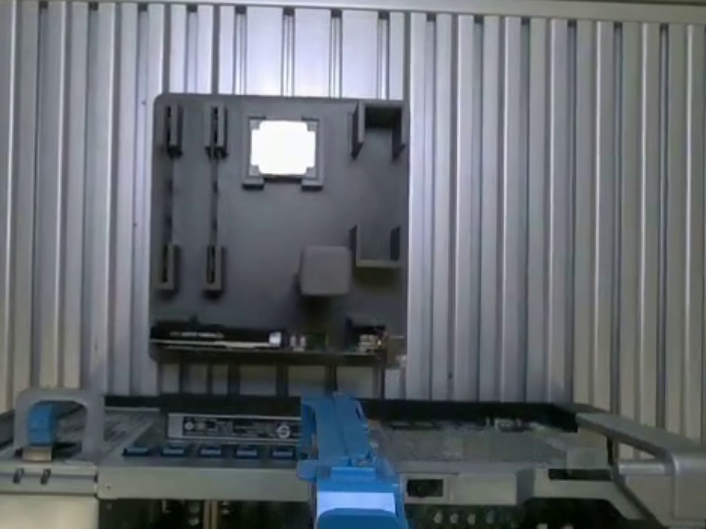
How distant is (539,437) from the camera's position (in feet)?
1.351

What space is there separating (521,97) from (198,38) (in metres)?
0.269

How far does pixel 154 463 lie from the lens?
30.2 centimetres

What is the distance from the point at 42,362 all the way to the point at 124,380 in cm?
6.6

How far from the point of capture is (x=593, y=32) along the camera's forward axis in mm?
528

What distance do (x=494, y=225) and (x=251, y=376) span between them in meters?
0.232

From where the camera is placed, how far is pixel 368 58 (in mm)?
500

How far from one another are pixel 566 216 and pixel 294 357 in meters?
0.253

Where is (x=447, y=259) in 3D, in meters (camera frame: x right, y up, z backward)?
(0.076, 0.003, -0.491)

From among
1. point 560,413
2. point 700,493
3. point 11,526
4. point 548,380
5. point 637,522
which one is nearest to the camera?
point 11,526

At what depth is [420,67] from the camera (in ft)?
1.651

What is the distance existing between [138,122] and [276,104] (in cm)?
11.3

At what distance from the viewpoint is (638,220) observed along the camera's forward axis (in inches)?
20.31

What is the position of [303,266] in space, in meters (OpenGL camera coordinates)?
(-0.028, -0.001, -0.339)

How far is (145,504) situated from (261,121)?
11.66 inches

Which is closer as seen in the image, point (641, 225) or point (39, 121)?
point (39, 121)

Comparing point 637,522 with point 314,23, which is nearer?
point 637,522

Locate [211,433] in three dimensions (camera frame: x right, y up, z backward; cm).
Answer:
(-10.8, -12.9, -44.0)

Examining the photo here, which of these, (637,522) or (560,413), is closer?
(637,522)

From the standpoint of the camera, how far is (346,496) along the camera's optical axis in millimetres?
121

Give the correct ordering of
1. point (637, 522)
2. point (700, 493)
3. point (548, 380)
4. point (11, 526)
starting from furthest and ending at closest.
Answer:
point (548, 380) > point (637, 522) > point (700, 493) > point (11, 526)

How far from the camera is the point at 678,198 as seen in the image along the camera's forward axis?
0.521 m

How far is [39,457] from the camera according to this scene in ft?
0.962
